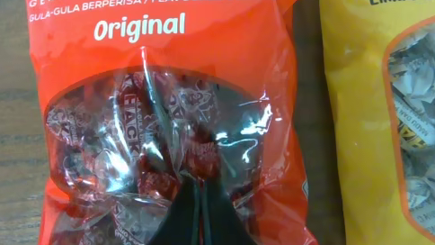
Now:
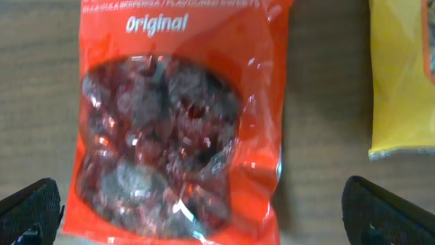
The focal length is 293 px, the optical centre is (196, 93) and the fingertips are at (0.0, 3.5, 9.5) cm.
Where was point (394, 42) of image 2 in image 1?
[367, 173]
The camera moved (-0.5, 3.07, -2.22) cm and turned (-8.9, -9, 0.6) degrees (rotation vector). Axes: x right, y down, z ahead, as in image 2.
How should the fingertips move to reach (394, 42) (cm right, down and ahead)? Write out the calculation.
In image 1: (367, 173)
Lens distortion: small
Corrected for the turn = (367, 173) rotated by (8.9, 9, -0.6) degrees = (429, 130)
Parallax in y = 130 - 42 = 88 px
Pixels from centre = 130 - 93 = 37 px
Depth = (focal length · move down - pixels from centre · move ahead) / parallax = (293 · 3.07 - 37 · (-2.22)) / 88 = (899.51 - (-82.14)) / 88 = 981.65 / 88 = 11.2 cm
Right of the camera = (x - centre x) · depth / focal length = (394 - 196) · 11.2 / 293 = 7.6 cm
Down from the camera = (y - centre y) · depth / focal length = (42 - 93) · 11.2 / 293 = -1.9 cm
Offset = (right, down, depth) - fingertips = (7.6, -1.9, 11.2) - (0.0, 3.5, 9.5) = (7.6, -5.4, 1.7) cm
Between the fingers? no
